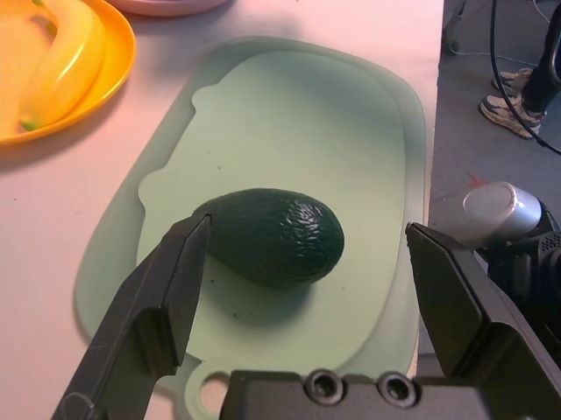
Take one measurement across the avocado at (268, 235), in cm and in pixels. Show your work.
True span ~ 5.5 cm
Opposite edges: (268, 188), (268, 288)
Span in the image = 288 - 188 = 100 px
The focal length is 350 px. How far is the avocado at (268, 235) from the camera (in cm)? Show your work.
Distance = focal length * true span / span in the image = 350 * 5.5 / 100 = 19.2 cm
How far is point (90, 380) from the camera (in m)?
0.063
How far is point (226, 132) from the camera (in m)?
0.292
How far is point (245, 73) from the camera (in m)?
0.332
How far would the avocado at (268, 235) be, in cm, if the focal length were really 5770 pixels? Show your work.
Distance = focal length * true span / span in the image = 5770 * 5.5 / 100 = 317.4 cm
